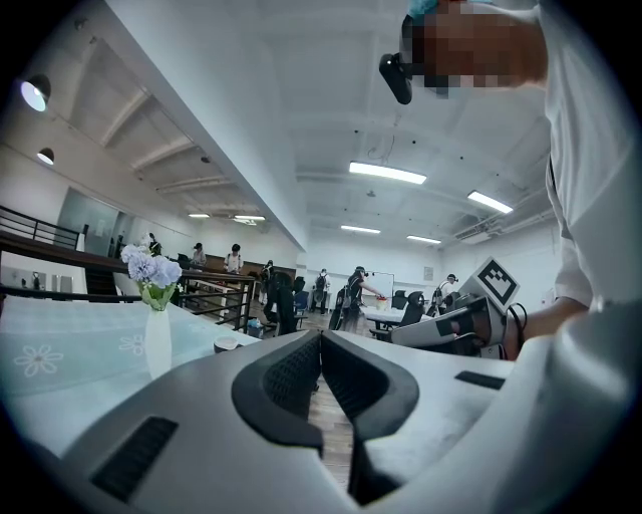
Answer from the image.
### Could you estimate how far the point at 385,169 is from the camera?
6.6 ft.

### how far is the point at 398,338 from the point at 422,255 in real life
21.9 ft.

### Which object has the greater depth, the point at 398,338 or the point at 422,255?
The point at 422,255.

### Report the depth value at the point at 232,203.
15.7 ft.

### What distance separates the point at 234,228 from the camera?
18.0 ft.

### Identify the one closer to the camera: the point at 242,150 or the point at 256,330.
The point at 242,150.

